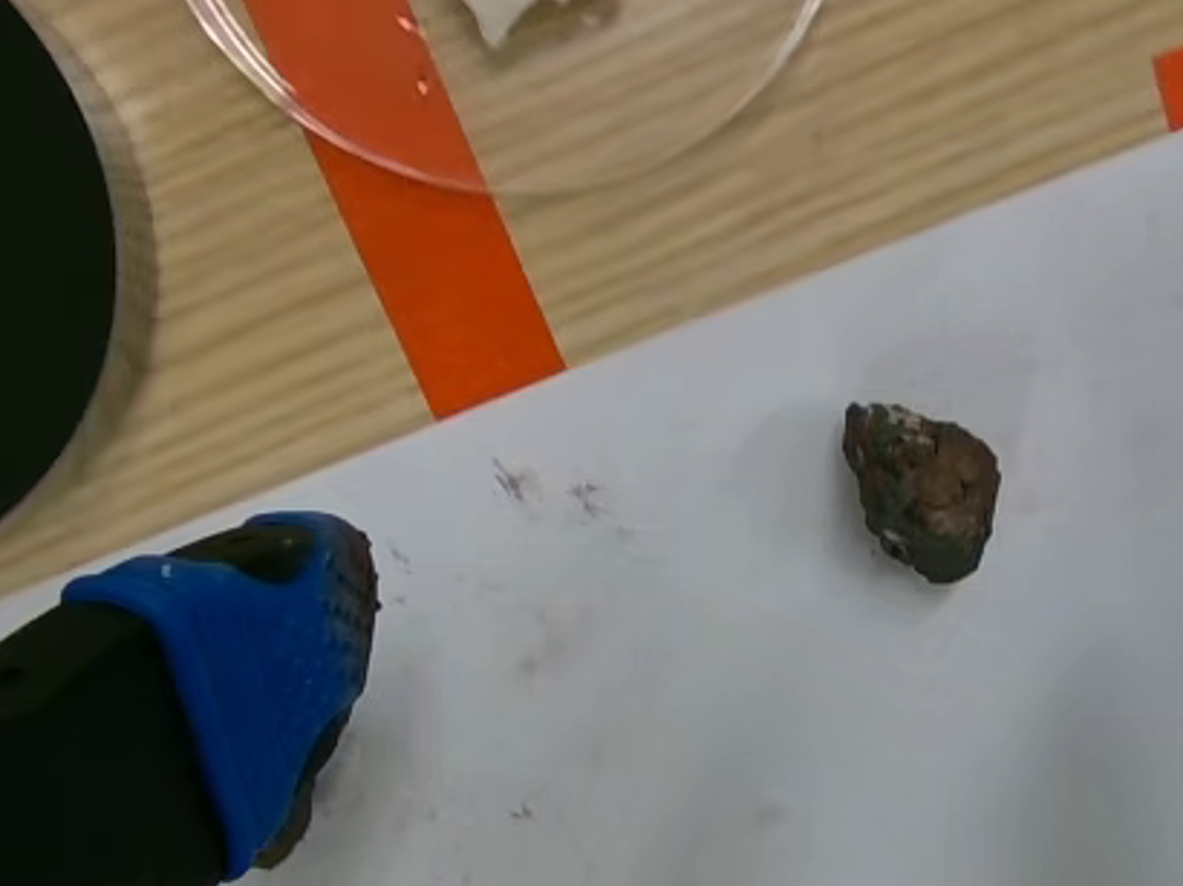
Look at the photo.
What would you say the width of the brown mineral is?

1.8 cm

